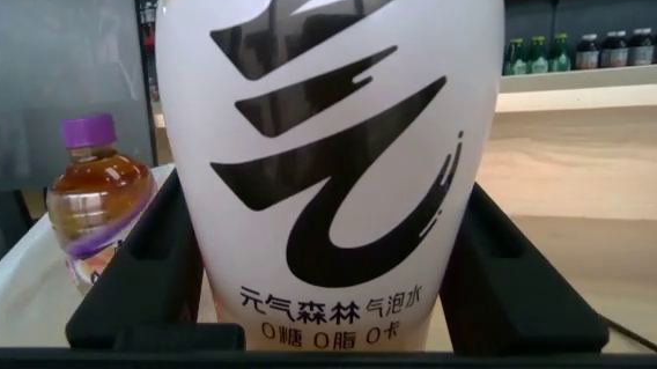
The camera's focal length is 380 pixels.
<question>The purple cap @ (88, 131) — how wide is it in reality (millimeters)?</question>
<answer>17 mm</answer>
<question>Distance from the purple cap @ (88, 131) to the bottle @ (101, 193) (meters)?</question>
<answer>0.040 m</answer>
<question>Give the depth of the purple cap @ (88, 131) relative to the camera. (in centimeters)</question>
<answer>22.7 cm</answer>
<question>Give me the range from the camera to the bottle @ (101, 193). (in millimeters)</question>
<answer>219 mm</answer>
